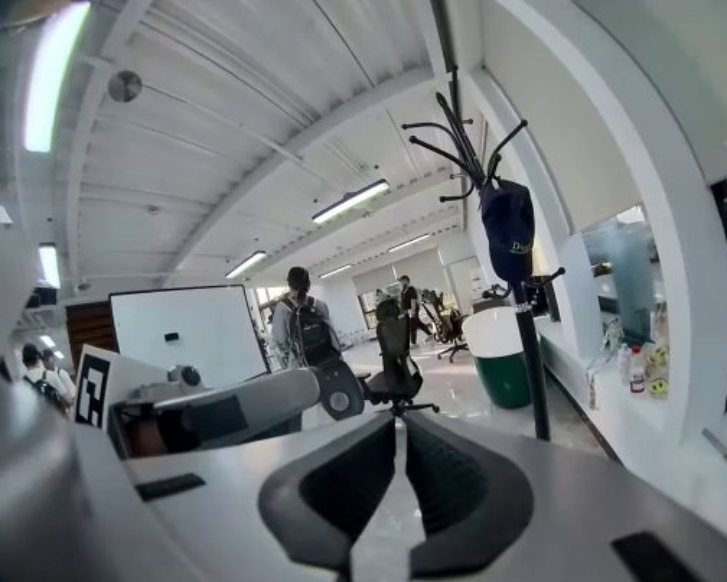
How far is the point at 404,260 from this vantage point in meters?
4.11

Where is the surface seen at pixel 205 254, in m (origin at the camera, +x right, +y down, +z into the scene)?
(-2.900, -0.683, 3.652)

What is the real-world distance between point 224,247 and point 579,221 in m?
4.66

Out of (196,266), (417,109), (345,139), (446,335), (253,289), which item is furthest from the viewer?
(253,289)

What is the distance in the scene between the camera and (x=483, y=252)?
11.358 feet

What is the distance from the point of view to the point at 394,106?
1.80m

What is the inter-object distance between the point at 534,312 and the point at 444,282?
6.041 ft

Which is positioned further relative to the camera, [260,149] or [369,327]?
[369,327]

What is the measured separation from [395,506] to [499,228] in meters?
1.49

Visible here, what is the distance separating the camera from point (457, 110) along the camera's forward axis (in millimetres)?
548

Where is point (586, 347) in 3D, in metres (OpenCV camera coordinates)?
(1.352, 0.329, 0.896)

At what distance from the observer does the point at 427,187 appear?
3.27m

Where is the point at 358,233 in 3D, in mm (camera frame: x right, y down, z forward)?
(-116, -1181, 4437)

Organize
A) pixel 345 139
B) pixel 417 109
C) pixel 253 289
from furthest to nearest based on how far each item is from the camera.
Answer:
1. pixel 253 289
2. pixel 345 139
3. pixel 417 109

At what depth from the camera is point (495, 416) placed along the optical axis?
1360 mm

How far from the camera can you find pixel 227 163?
6.475 ft

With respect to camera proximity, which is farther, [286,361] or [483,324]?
[483,324]

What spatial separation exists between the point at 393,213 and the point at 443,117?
212.0 centimetres

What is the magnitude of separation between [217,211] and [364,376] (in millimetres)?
2673

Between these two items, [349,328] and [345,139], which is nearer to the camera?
[345,139]

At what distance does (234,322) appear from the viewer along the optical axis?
1961mm

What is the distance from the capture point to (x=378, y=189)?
2.68 meters

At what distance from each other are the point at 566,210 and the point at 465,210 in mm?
3056
